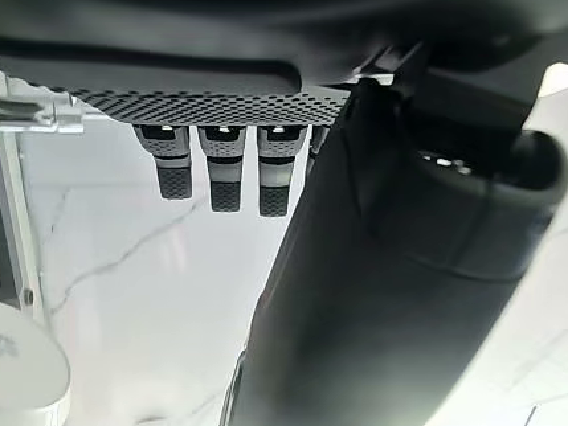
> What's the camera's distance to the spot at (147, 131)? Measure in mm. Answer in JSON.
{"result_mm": 145}
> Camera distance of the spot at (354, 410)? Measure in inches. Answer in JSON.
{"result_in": 2.9}
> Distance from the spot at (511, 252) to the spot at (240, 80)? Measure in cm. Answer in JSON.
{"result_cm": 4.7}
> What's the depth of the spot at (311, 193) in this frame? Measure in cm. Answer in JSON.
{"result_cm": 7.0}
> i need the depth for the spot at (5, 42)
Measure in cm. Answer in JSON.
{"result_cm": 5.3}
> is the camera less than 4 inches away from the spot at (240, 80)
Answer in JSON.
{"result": true}
